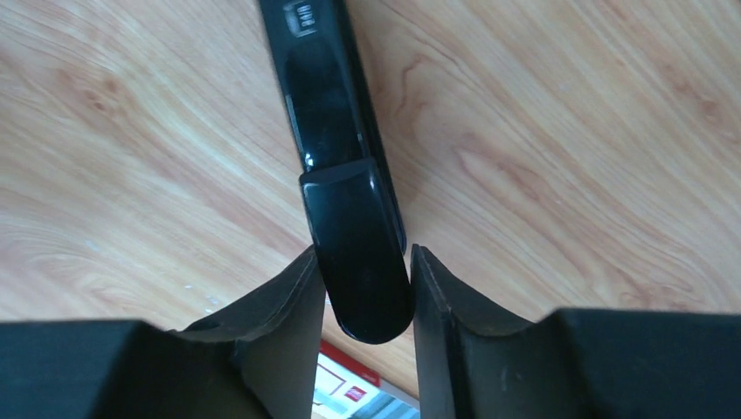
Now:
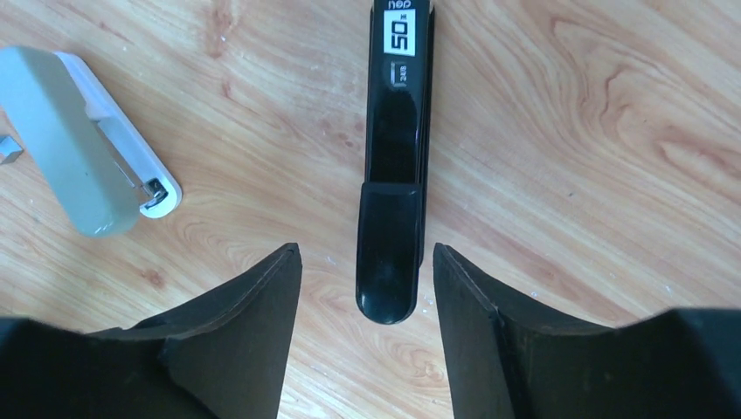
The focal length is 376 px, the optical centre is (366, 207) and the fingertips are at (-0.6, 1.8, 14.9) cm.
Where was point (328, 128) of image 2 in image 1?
[70, 82]
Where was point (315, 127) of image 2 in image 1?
[51, 77]
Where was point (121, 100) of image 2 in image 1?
out of view
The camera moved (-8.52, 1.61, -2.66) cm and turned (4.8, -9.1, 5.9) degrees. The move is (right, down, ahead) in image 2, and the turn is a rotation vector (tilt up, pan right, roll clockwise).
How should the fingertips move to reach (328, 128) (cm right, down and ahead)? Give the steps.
In image 1: (70, 82)
Lens distortion: small
Without the rotation = (70, 82) rotated by (-4.8, 9.1, -5.9) degrees = (153, 151)
Shift in x = 153 - 328 = -175 px
Pixels from centre = 153 - 366 = -213 px
Depth = (focal length · move right - pixels from centre · move ahead) / shift = (376 · (-8.52) - (-213) · (-2.66)) / (-175) = (-3203.52 - 566.58) / (-175) = -3770.1 / (-175) = 21.5 cm
Right of the camera = (x - centre x) · depth / focal length = (328 - 366) · 21.5 / 376 = -2.2 cm
Down from the camera = (y - centre y) · depth / focal length = (128 - 207) · 21.5 / 376 = -4.5 cm
From the fingertips = (right, down, depth) - fingertips = (-2.2, -4.5, 21.5) - (-0.6, 1.8, 14.9) = (-1.6, -6.3, 6.6) cm
Would the fingertips close on that exact spot? no
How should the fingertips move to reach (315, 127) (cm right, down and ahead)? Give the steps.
In image 1: (51, 77)
Lens distortion: small
Without the rotation = (51, 77) rotated by (-4.8, 9.1, -5.9) degrees = (138, 149)
Shift in x = 138 - 315 = -177 px
Pixels from centre = 138 - 366 = -228 px
Depth = (focal length · move right - pixels from centre · move ahead) / shift = (376 · (-8.52) - (-228) · (-2.66)) / (-177) = (-3203.52 - 606.48) / (-177) = -3810 / (-177) = 21.5 cm
Right of the camera = (x - centre x) · depth / focal length = (315 - 366) · 21.5 / 376 = -2.9 cm
Down from the camera = (y - centre y) · depth / focal length = (127 - 207) · 21.5 / 376 = -4.6 cm
From the fingertips = (right, down, depth) - fingertips = (-2.9, -4.6, 21.5) - (-0.6, 1.8, 14.9) = (-2.3, -6.4, 6.6) cm
Would the fingertips close on that exact spot? no
